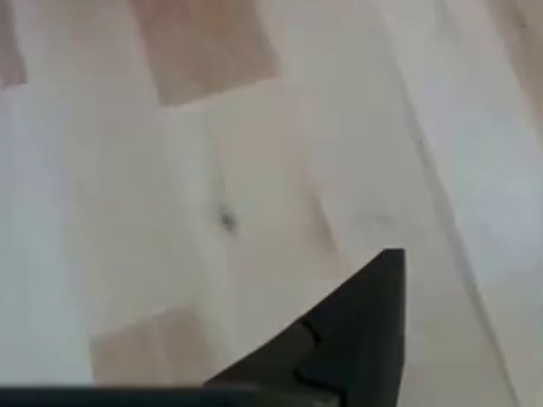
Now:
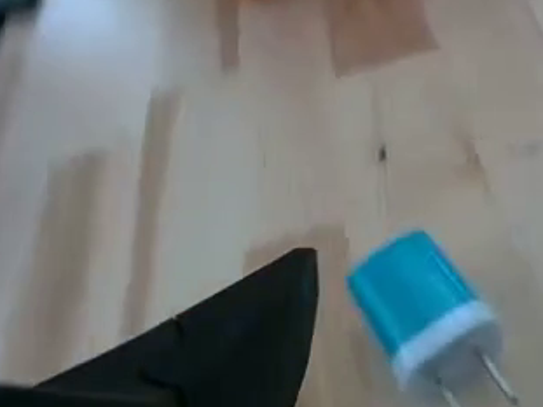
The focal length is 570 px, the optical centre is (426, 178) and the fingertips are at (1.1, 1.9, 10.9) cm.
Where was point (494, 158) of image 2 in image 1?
[346, 230]
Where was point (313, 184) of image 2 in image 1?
[153, 256]
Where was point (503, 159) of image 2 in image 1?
[356, 232]
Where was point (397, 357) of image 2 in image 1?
out of view
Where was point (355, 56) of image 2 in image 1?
[180, 72]
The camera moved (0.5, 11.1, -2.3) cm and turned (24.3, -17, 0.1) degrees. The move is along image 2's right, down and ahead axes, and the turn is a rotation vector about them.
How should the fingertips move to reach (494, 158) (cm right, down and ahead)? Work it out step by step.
Match in image 1: (346, 230)
Lens distortion: small
Without the rotation = (346, 230) rotated by (-24.3, 17, -0.1) degrees = (520, 503)
Disparity in y = 503 - 158 = 345 px
Pixels from centre = 503 - 178 = 325 px
Depth = (focal length * move down - pixels from centre * move ahead) / disparity = (570 * 11.1 - 325 * (-2.3)) / 345 = (6327 - (-747.5)) / 345 = 7074.5 / 345 = 20.5 cm
Right of the camera = (x - centre x) * depth / focal length = (494 - 426) * 20.5 / 570 = 2.4 cm
Down from the camera = (y - centre y) * depth / focal length = (158 - 178) * 20.5 / 570 = -0.7 cm
From the fingertips = (right, down, depth) - fingertips = (2.4, -0.7, 20.5) - (1.1, 1.9, 10.9) = (1.3, -2.6, 9.6) cm
Between the fingers? no
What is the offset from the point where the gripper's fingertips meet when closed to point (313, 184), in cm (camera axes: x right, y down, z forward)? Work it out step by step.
Match in image 1: (153, 256)
Lens distortion: small
Without the rotation = (153, 256) rotated by (-24.3, 17, -0.1) degrees = (316, 514)
Disparity in y = 514 - 184 = 330 px
Pixels from centre = 514 - 178 = 336 px
Depth = (focal length * move down - pixels from centre * move ahead) / disparity = (570 * 11.1 - 336 * (-2.3)) / 330 = (6327 - (-772.8)) / 330 = 7099.8 / 330 = 21.5 cm
Right of the camera = (x - centre x) * depth / focal length = (313 - 426) * 21.5 / 570 = -4.3 cm
Down from the camera = (y - centre y) * depth / focal length = (184 - 178) * 21.5 / 570 = 0.2 cm
From the fingertips = (right, down, depth) - fingertips = (-4.3, 0.2, 21.5) - (1.1, 1.9, 10.9) = (-5.4, -1.7, 10.6) cm
Between the fingers? no
